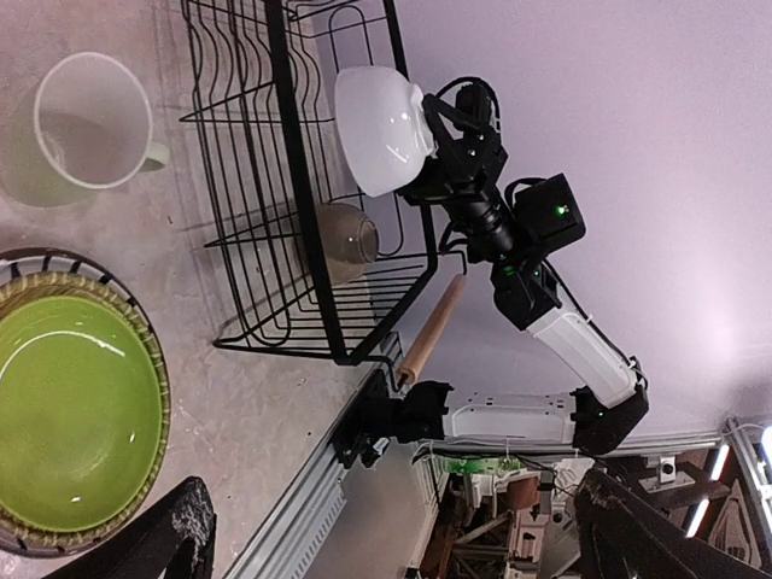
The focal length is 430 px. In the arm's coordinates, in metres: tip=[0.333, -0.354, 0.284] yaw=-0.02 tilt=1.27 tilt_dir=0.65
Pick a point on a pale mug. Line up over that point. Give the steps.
Pale mug: at (79, 133)
Spot straight below the gripper: (23, 410)
Error right in the picture ~ 0.010 m
Error up in the picture ~ 0.180 m
Picture right, in the arm's axes = (cos(yaw), sin(yaw)) = (cos(-0.02), sin(-0.02)) = (1.000, -0.020)
Picture up, in the arm's axes = (-sin(yaw), cos(yaw)) = (0.020, 1.000)
Move = error right * picture right + error up * picture up = 0.010 * (1.000, -0.020) + 0.180 * (0.020, 1.000) = (0.014, 0.180) m
Target = tip + move = (0.333, -0.354) + (0.014, 0.180) = (0.347, -0.174) m
Length of the move = sqrt(0.014**2 + 0.180**2) = 0.181 m
Already lined up (within 0.02 m)? 0.181 >= 0.02, so no
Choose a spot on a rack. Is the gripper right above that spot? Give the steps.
Rack: at (256, 181)
Spot straight below the gripper: (23, 410)
Error right in the picture ~ 0.232 m
Error up in the picture ~ 0.232 m
Picture right, in the arm's axes = (cos(yaw), sin(yaw)) = (cos(-0.02), sin(-0.02)) = (1.000, -0.020)
Picture up, in the arm's axes = (-sin(yaw), cos(yaw)) = (0.020, 1.000)
Move = error right * picture right + error up * picture up = 0.232 * (1.000, -0.020) + 0.232 * (0.020, 1.000) = (0.237, 0.227) m
Target = tip + move = (0.333, -0.354) + (0.237, 0.227) = (0.570, -0.127) m
Length of the move = sqrt(0.237**2 + 0.227**2) = 0.328 m
Lined up (within 0.02 m)? 0.328 >= 0.02, so no
